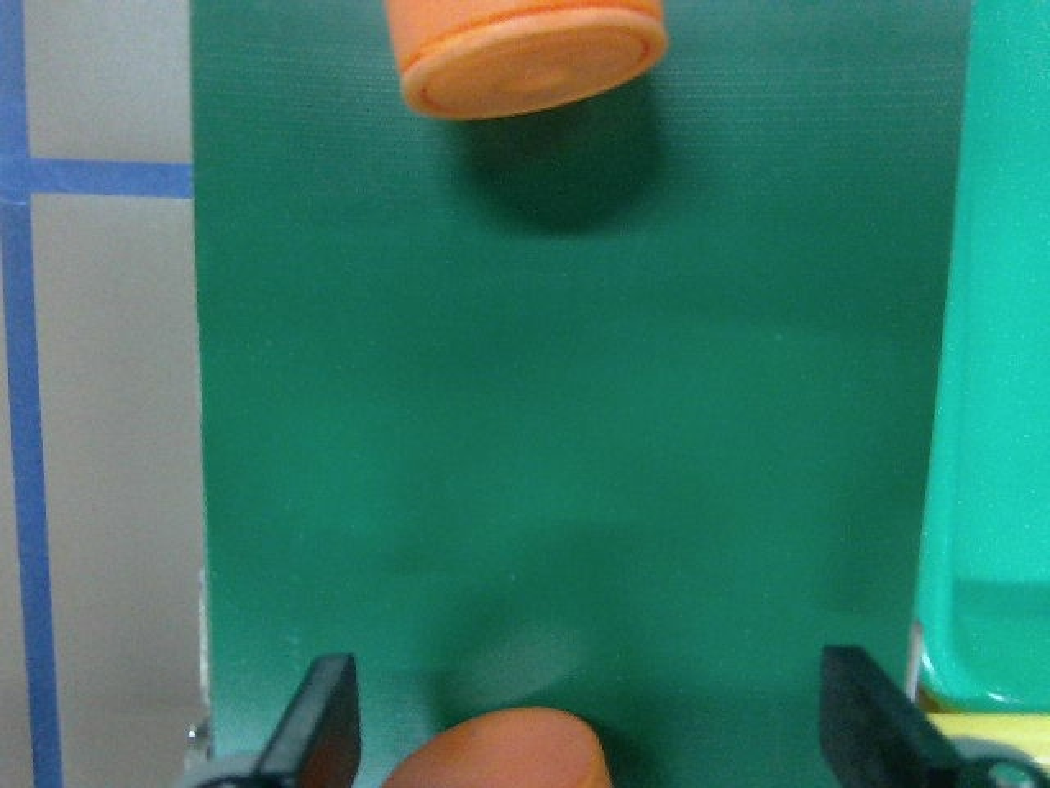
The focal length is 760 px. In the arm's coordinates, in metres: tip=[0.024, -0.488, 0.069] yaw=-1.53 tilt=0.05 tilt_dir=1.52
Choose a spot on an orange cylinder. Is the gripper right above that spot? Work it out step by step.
Orange cylinder: at (476, 58)
Spot straight below the gripper: (585, 667)
Gap right in the picture ≈ -0.017 m
Gap up in the picture ≈ 0.115 m
Picture right, in the arm's axes = (cos(yaw), sin(yaw)) = (cos(-1.53), sin(-1.53)) = (0.041, -0.999)
Picture up, in the arm's axes = (-sin(yaw), cos(yaw)) = (0.999, 0.041)
Move = gap right × picture right + gap up × picture up = -0.017 × (0.041, -0.999) + 0.115 × (0.999, 0.041) = (0.114, 0.022) m
Goal = tip + move = (0.024, -0.488) + (0.114, 0.022) = (0.138, -0.466) m
Length of the move = √(0.114² + 0.022²) = 0.116 m
Lined up (within 0.02 m)? 0.116 ≥ 0.02, so no
